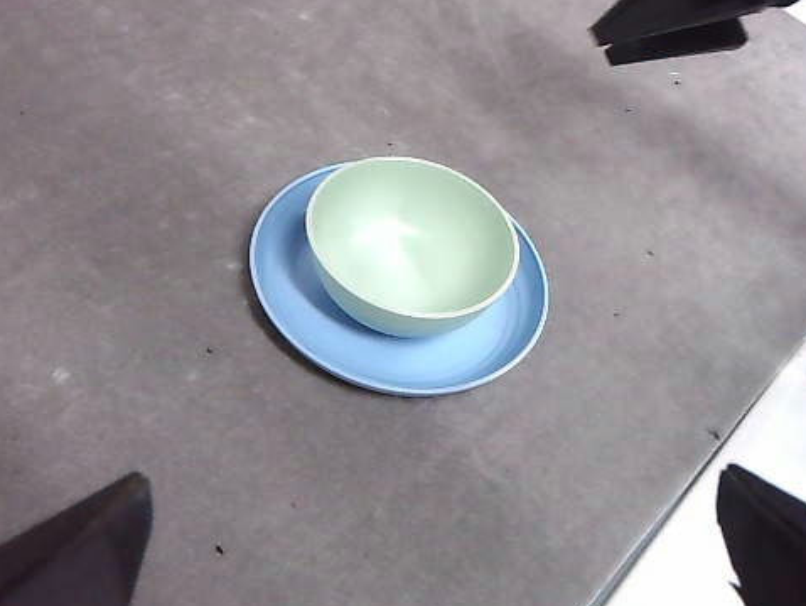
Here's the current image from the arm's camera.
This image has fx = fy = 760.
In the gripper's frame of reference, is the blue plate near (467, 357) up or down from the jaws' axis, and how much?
13.1 centimeters down
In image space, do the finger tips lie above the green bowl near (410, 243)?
no
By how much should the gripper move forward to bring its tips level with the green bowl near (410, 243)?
41.2 centimeters
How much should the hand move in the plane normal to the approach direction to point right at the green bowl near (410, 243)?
2.0 centimeters left; 7.5 centimeters down
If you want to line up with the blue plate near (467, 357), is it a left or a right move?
right
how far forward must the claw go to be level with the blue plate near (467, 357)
34.3 centimeters
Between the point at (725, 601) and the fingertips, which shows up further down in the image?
the point at (725, 601)
